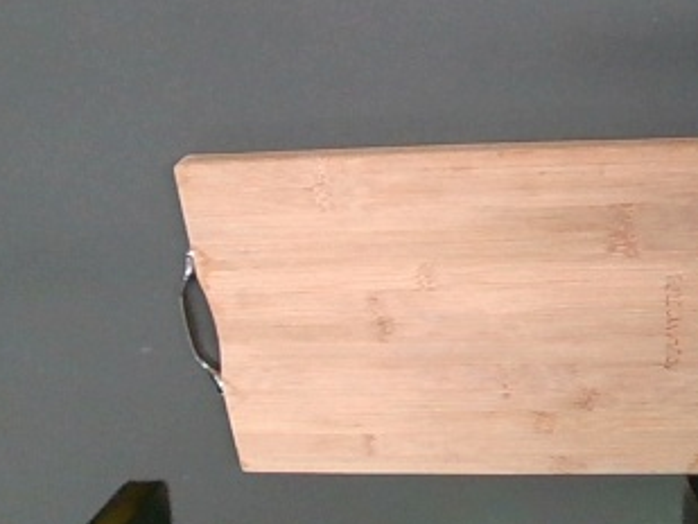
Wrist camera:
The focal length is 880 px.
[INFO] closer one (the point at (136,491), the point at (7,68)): The point at (136,491).
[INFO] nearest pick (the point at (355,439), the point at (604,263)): The point at (604,263).
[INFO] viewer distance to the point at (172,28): 530 millimetres.
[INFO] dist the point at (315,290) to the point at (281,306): 27 millimetres.
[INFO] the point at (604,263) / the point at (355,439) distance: 219 millimetres.
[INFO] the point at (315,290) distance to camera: 576 millimetres.
